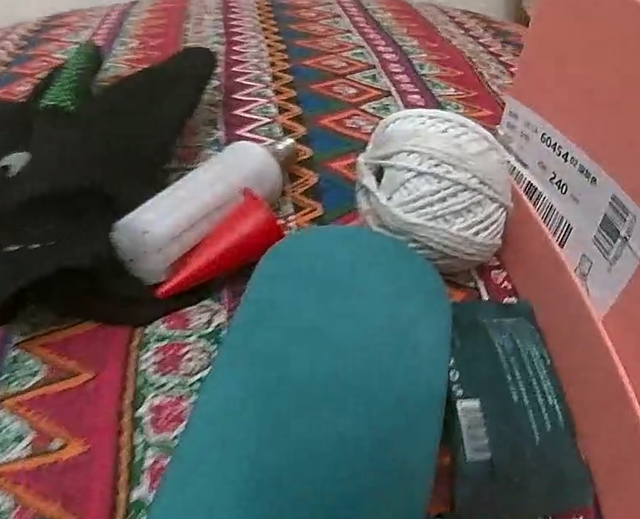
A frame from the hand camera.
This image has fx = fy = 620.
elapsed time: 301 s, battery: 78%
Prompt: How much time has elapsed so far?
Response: 301 seconds have elapsed.

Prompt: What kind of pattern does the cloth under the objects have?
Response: Colourful zigzags and diamonds in stripes

Prompt: which one closer to camera, the dark green packet at <513, 424> or pixel <482, 264>?
Response: dark green packet at <513, 424>

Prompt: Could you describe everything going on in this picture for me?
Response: Several small items lie on a colourful patterned cloth, including a ball of white cord, a white bottle-like object, a red cone and a dark packet. A black fabric item with a green sparkly point is on the left, and a salmon-coloured box with a label stands on the right. A rounded teal shape reaches in from the bottom of the view.

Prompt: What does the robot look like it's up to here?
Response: It may be about to pick up or sort some small household items, though no clear action is visible yet.

